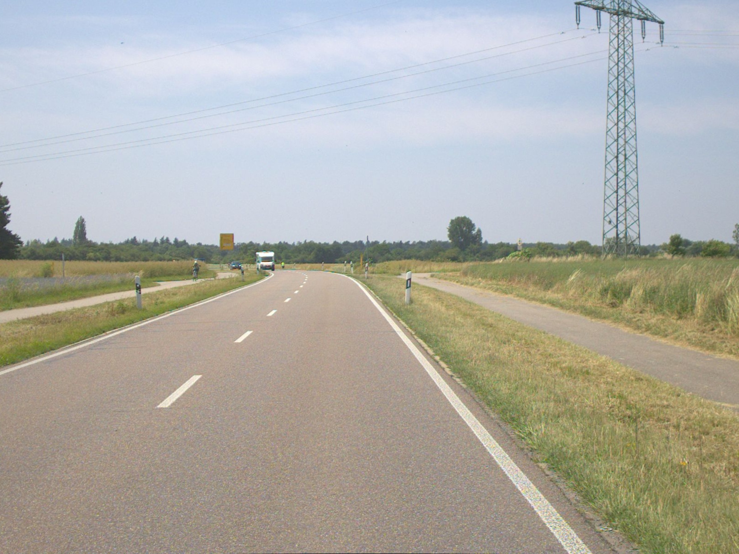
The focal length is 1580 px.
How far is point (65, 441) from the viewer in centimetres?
1306

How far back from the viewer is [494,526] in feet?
29.5

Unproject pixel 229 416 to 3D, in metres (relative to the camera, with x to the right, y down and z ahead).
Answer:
(-1.32, 1.30, 14.88)

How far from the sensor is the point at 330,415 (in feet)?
49.0

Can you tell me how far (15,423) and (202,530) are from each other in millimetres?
6141

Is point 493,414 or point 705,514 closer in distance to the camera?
point 705,514

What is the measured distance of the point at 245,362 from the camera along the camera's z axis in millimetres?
22347

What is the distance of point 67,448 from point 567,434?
13.0ft

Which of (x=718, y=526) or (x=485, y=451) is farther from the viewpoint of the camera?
(x=485, y=451)

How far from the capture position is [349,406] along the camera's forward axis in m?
15.8

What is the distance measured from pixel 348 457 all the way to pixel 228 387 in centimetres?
623

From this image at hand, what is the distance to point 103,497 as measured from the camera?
981cm

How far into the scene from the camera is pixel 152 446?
41.2 ft

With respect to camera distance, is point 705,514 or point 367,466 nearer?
point 705,514

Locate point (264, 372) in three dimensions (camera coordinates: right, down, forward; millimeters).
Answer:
(-1346, 1222, 20267)

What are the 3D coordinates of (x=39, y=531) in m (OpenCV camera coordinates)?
(-1.82, 1.40, 8.72)

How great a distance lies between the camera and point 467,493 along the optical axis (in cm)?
1023

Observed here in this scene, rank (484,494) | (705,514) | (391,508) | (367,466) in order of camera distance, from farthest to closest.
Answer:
(367,466)
(484,494)
(391,508)
(705,514)

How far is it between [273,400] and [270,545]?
324 inches

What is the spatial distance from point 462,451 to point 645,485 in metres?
2.69

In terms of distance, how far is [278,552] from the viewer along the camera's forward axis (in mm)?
8105

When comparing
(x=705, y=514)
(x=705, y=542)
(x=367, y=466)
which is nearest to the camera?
(x=705, y=542)

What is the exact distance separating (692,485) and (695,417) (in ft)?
22.6
